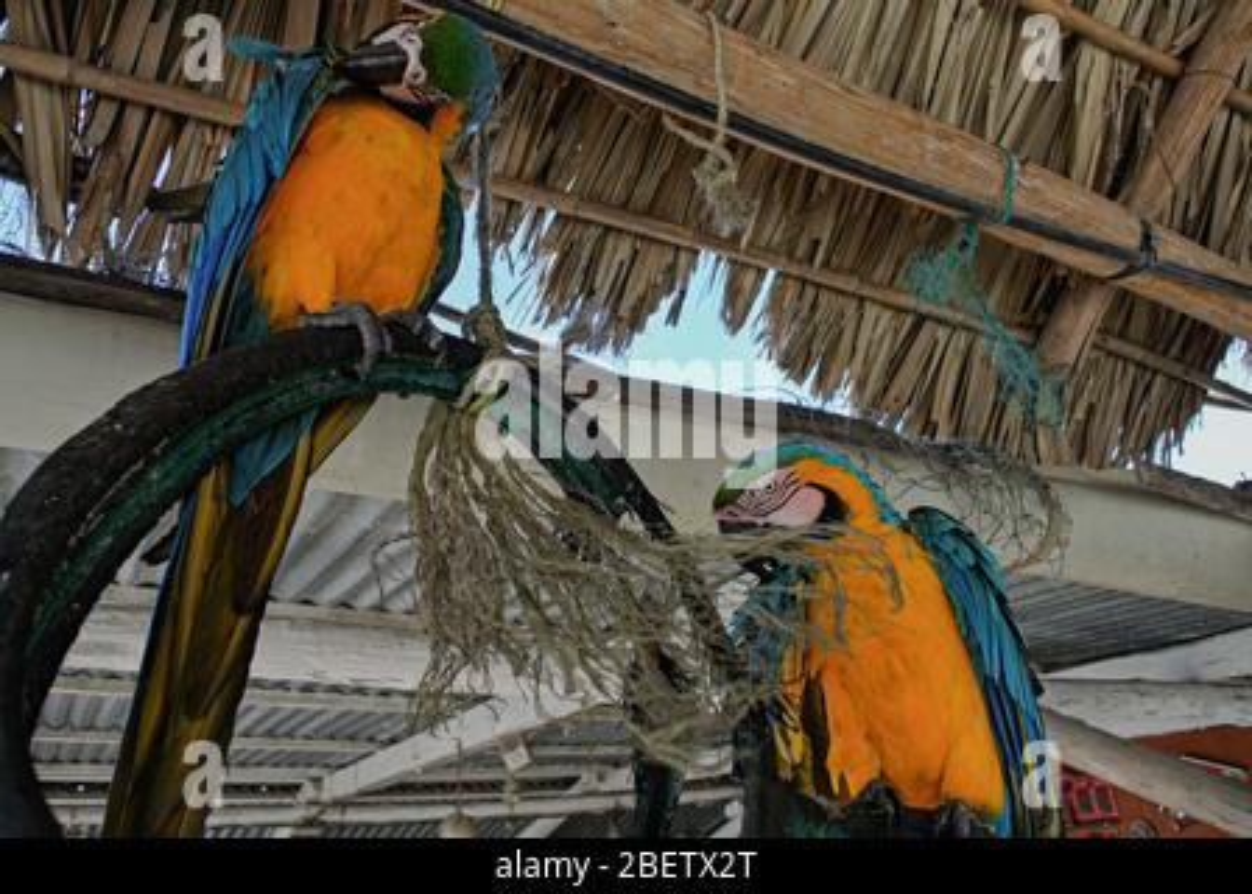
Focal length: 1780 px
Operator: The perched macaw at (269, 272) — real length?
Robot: It measures roughly 0.77 m.
